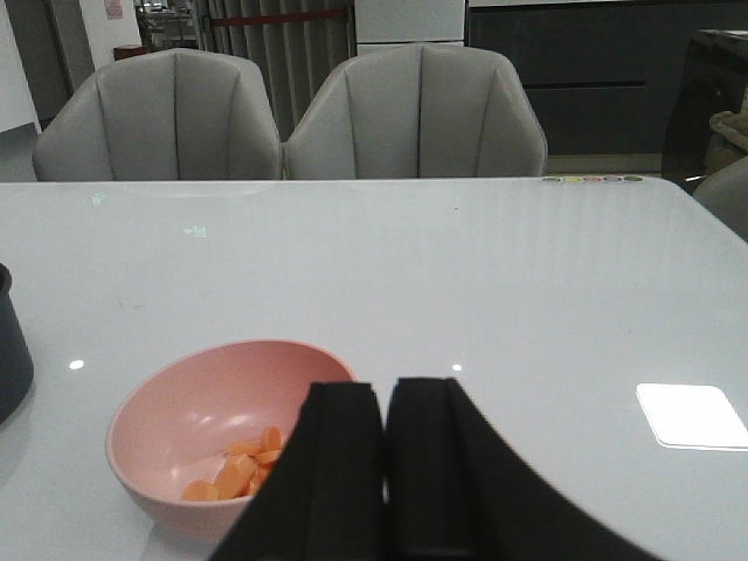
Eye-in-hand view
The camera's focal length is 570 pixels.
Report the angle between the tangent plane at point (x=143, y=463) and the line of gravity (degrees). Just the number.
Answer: 22
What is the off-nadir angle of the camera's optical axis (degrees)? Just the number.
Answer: 62
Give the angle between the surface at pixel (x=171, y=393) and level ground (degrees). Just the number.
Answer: 66
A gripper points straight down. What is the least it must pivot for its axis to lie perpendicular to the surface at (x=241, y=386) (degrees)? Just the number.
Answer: 66
